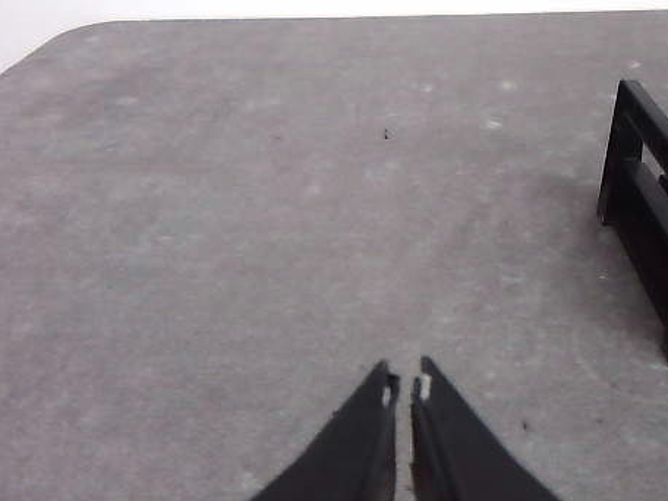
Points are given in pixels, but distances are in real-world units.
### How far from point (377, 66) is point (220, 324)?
33.6 centimetres.

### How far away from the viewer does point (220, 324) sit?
31.7 centimetres.

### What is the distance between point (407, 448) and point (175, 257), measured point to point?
27.5 centimetres.

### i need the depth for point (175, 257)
36.5 centimetres.

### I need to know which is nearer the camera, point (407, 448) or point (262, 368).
Point (407, 448).

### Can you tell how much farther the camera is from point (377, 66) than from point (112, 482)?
32.2 centimetres.

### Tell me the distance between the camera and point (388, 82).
54.4 centimetres.

